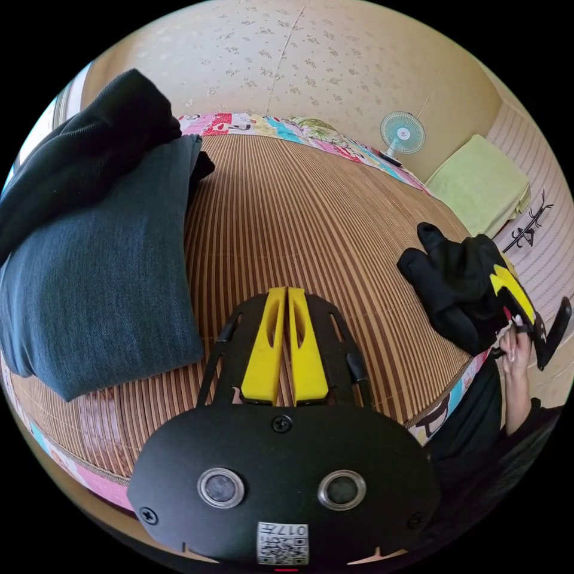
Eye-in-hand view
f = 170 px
Prompt: In terms of depth, which comes first from the camera: the spot at pixel x=382, y=387 or the bed mat seen at x=311, y=221? Tell me briefly.
Response: The spot at pixel x=382, y=387, it seems.

Prompt: Find the distance between the spot at pixel x=382, y=387 and the bed mat seen at x=311, y=221. In centimeters, please. Tell me briefly.
Response: 25.9 centimetres

Prompt: In this picture, how far from the camera is the spot at pixel x=369, y=332 (centimeters)? Tell me briefly.
Response: The camera is 19.4 centimetres from the spot at pixel x=369, y=332.

Prompt: Between the spot at pixel x=262, y=176 and the spot at pixel x=383, y=433, which is at greater depth? Tell me briefly.
Response: The spot at pixel x=262, y=176 lies farther out.

